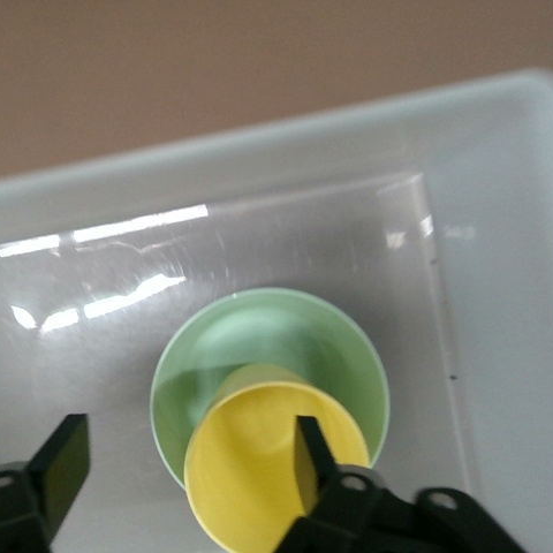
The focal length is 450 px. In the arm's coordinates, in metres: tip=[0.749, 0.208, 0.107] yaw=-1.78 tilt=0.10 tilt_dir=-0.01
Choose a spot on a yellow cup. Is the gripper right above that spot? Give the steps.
Yellow cup: pixel (240, 460)
Going straight down, the gripper lands at: (195, 433)
Offset right in the picture ≈ 0.019 m
Offset up in the picture ≈ -0.038 m
Picture right, in the arm's axes = (cos(yaw), sin(yaw)) = (cos(-1.78), sin(-1.78)) = (-0.208, -0.978)
Picture up, in the arm's axes = (-sin(yaw), cos(yaw)) = (0.978, -0.208)
Move = offset right × picture right + offset up × picture up = 0.019 × (-0.208, -0.978) + (-0.038) × (0.978, -0.208) = (-0.041, -0.011) m
New position = tip + move = (0.749, 0.208) + (-0.041, -0.011) = (0.708, 0.197) m
Distance to move = √((-0.041)² + (-0.011)²) = 0.042 m
Lined up (within 0.02 m)? 0.042 ≥ 0.02, so no
